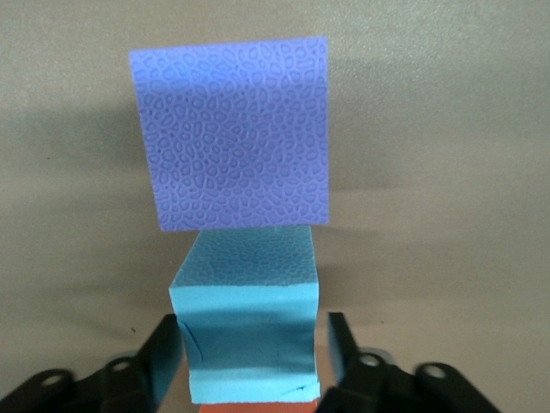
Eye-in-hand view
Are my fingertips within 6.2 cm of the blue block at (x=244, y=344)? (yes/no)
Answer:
yes
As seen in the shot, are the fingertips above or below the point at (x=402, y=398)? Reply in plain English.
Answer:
In the shot, the fingertips are above the point at (x=402, y=398).
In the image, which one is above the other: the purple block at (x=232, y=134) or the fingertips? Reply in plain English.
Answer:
In the image, the purple block at (x=232, y=134) is above the fingertips.
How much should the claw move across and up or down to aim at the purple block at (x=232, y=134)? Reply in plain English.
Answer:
Shift 0.4 cm left and 8.9 cm up.
